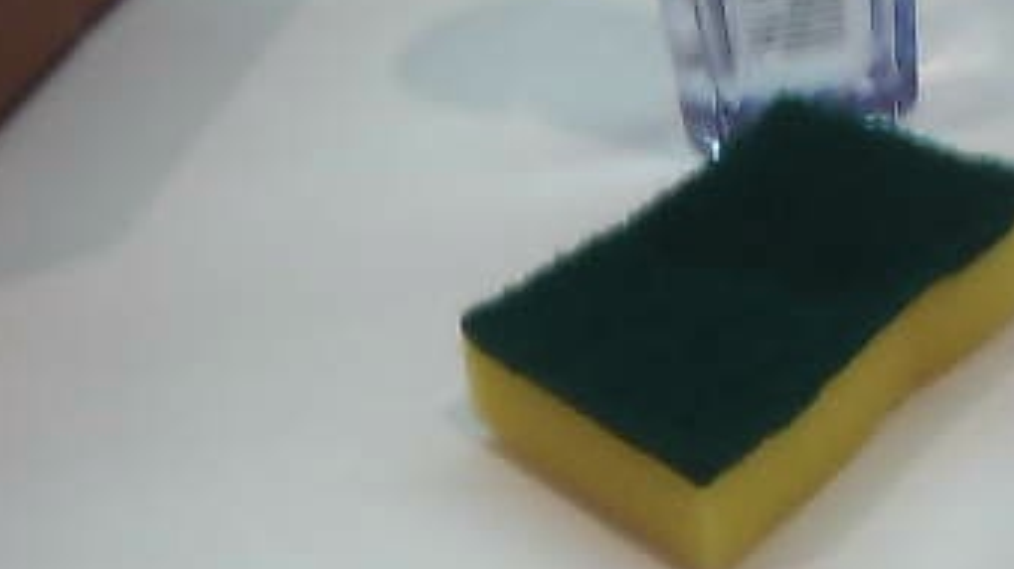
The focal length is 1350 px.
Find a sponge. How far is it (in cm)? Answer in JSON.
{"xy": [690, 370], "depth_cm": 25.0}
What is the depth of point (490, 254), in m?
0.340
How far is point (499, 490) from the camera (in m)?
0.275
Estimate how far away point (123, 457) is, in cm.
30.6
